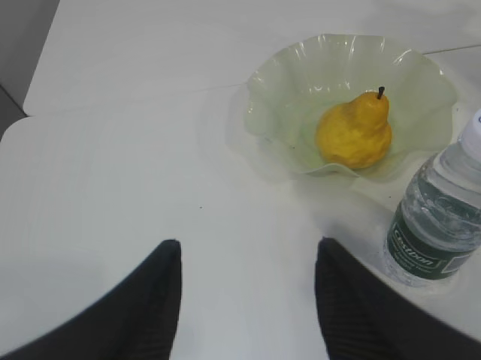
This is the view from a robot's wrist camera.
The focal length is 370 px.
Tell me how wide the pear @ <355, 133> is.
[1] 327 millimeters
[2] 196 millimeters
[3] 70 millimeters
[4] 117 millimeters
[3] 70 millimeters
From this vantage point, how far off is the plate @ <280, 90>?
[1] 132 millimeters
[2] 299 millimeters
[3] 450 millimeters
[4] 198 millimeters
[3] 450 millimeters
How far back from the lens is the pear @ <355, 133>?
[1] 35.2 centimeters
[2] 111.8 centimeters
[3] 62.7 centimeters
[1] 35.2 centimeters
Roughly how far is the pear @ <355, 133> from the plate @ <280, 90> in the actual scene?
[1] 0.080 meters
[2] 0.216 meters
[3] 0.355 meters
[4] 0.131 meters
[4] 0.131 meters
